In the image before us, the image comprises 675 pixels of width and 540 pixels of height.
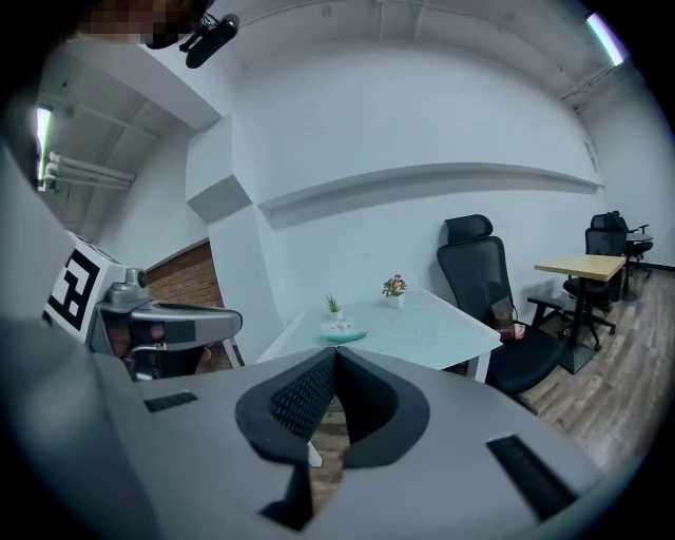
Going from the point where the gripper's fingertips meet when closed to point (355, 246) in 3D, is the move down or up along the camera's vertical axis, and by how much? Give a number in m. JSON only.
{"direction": "up", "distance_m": 0.194}

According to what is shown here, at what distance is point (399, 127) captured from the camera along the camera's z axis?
734 mm

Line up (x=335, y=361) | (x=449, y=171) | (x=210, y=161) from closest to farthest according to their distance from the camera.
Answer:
(x=335, y=361) < (x=210, y=161) < (x=449, y=171)

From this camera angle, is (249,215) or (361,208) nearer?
(249,215)

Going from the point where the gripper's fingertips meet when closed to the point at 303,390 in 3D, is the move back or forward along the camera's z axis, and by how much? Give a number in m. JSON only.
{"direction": "back", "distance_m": 0.043}

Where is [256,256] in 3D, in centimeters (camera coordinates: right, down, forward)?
(-46.7, -6.9, 87.0)

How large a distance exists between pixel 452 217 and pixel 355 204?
66.8 cm

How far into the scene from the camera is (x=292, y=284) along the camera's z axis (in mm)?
1052

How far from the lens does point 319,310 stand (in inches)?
38.53

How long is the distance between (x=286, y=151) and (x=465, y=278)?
132.4 cm

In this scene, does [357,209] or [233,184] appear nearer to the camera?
[233,184]

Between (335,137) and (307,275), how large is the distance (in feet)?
2.87

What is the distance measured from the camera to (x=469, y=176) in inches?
33.91

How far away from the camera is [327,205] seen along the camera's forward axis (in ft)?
3.22

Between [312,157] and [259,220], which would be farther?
[259,220]

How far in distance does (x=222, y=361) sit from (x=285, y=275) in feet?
3.80

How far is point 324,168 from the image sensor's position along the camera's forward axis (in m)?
0.81

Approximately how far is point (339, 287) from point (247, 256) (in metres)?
0.60

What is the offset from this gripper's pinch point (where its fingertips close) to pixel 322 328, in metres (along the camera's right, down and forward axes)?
(-0.046, 0.160, 0.438)

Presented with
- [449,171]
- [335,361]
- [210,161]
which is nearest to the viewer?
[335,361]

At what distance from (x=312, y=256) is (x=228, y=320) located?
2.950 feet

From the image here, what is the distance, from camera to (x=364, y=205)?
0.96 m

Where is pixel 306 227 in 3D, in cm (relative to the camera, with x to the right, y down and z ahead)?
(-19.9, -26.9, 100.8)

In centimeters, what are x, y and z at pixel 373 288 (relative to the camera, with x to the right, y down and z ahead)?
(23.7, 12.8, 100.3)

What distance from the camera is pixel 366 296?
1.01 metres

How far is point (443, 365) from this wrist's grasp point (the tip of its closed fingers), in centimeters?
40.0

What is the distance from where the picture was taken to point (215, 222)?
0.88 m
